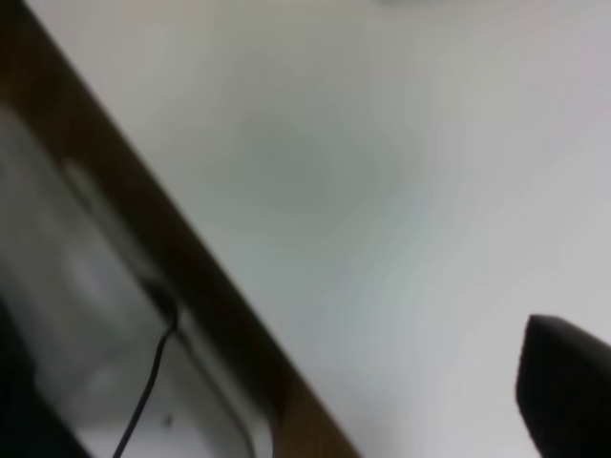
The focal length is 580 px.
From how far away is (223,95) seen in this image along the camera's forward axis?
1.193ft

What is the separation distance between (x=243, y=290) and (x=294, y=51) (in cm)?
15.2

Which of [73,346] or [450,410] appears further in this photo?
[73,346]

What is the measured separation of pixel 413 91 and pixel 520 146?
7.2 cm

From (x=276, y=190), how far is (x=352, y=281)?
71 millimetres

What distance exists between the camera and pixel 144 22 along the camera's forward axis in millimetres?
372

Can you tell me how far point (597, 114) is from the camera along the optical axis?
13.82 inches

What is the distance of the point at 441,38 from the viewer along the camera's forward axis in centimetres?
36.2

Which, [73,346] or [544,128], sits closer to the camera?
[544,128]

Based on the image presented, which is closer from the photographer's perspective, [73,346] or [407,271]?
[407,271]

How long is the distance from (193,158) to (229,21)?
91 mm

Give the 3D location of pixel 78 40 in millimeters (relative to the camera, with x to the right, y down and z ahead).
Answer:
(-146, -127, 373)

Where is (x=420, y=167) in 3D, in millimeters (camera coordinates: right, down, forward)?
(65, -44, 351)

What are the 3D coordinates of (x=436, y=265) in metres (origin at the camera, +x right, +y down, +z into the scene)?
(0.073, 0.014, 0.342)

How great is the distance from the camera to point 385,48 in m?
0.363

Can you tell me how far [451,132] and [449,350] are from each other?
12.9 centimetres

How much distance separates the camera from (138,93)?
366 millimetres

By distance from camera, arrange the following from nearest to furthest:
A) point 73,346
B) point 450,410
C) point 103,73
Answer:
point 450,410 < point 103,73 < point 73,346

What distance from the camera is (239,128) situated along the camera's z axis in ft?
1.182

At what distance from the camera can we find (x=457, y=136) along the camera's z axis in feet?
1.158

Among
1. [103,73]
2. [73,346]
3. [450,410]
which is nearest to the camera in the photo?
[450,410]

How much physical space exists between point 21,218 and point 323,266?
28.2 cm

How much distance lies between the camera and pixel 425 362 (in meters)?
0.333
